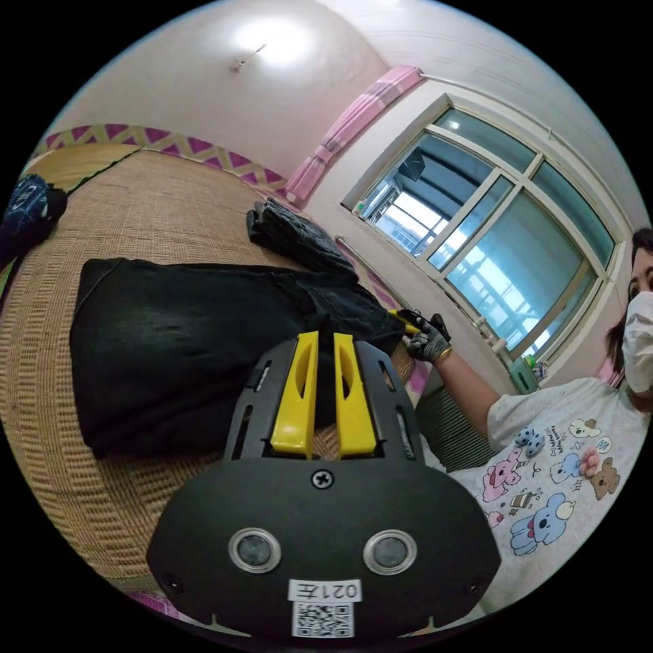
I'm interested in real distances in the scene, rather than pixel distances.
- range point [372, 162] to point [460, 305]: 1.35 m.
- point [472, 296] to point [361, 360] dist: 1.52 m.
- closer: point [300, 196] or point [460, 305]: Point [460, 305].
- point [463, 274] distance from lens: 1.18 m.
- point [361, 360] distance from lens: 0.10 m.
